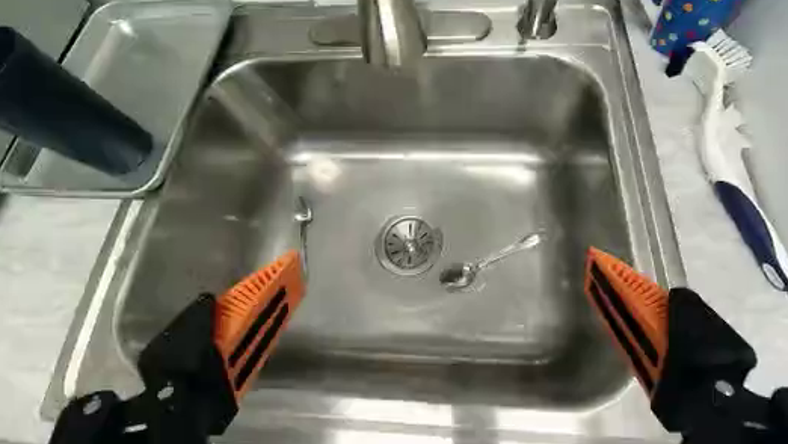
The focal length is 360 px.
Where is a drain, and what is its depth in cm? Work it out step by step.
Location: (408, 245)
Edges: (380, 233), (435, 260)
Apparent span = √((435 - 380)² + (260 - 233)²) = 61 px
Physical span ≈ 10.7 cm
Distance = focal length · physical span / apparent span = 360 · 10.7 / 61 = 63.1 cm
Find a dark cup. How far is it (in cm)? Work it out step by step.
Location: (40, 109)
Edges: (30, 142), (64, 71)
Apparent span = √((64 - 30)² + (142 - 71)²) = 79 px
Physical span ≈ 8.0 cm
Distance = focal length · physical span / apparent span = 360 · 8.0 / 79 = 36.5 cm
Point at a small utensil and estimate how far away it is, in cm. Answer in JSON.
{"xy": [459, 275], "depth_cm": 57.8}
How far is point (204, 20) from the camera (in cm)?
55.5
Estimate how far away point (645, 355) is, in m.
0.128
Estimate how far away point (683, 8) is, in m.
0.402
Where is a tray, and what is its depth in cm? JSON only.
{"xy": [144, 55], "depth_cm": 54.2}
